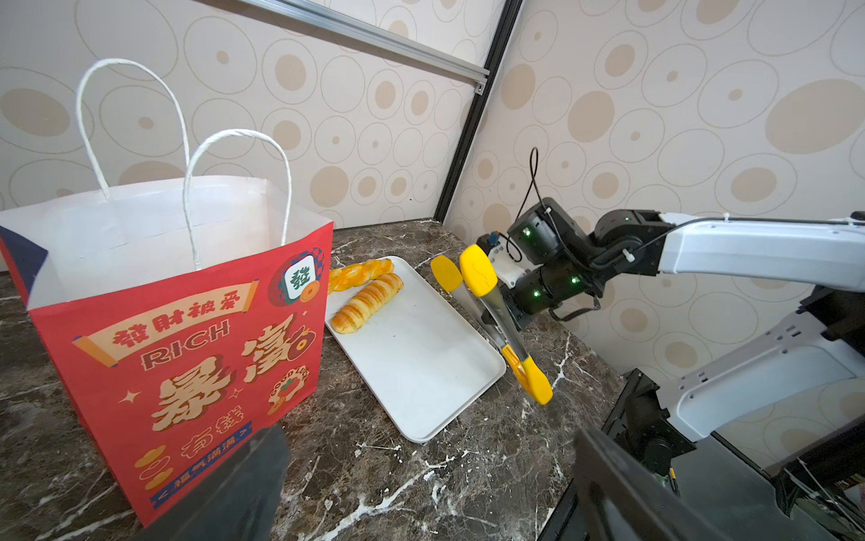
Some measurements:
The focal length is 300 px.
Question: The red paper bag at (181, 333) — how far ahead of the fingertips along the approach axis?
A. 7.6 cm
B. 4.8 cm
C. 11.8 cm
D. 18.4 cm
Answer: C. 11.8 cm

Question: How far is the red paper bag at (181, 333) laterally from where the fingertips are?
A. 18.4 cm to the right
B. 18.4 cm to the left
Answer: B. 18.4 cm to the left

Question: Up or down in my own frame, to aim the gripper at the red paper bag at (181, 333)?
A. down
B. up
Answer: A. down

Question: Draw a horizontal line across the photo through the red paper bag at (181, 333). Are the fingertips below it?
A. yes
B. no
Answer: A. yes

